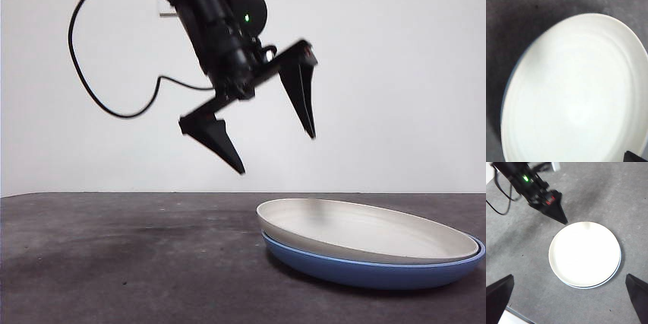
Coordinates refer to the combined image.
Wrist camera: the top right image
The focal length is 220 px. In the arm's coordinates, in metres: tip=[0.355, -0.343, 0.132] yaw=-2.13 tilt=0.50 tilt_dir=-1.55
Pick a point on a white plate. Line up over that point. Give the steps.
White plate: at (579, 111)
Where the gripper would land: (506, 130)
Offset right in the image ≈ 0.089 m
Offset up in the image ≈ 0.012 m
Image right, in the arm's axes = (cos(yaw), sin(yaw)) = (cos(-2.13), sin(-2.13)) = (-0.531, -0.848)
Image up, in the arm's axes = (-sin(yaw), cos(yaw)) = (0.848, -0.531)
Move = offset right · image right + offset up · image up = 0.089 · (-0.531, -0.848) + 0.012 · (0.848, -0.531) = (-0.037, -0.082) m
Goal = tip + move = (0.355, -0.343) + (-0.037, -0.082) = (0.318, -0.425) m
Length of the move = √((-0.037)² + (-0.082)²) = 0.090 m
Lined up already (within 0.02 m)? 0.090 ≥ 0.02, so no
